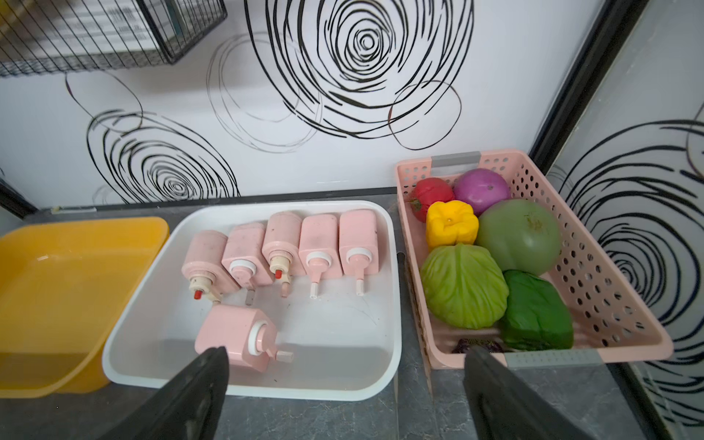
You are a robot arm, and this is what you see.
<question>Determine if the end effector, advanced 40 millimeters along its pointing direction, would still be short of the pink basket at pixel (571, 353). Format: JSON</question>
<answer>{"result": true}</answer>
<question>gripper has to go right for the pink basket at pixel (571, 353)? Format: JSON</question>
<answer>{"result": true}</answer>
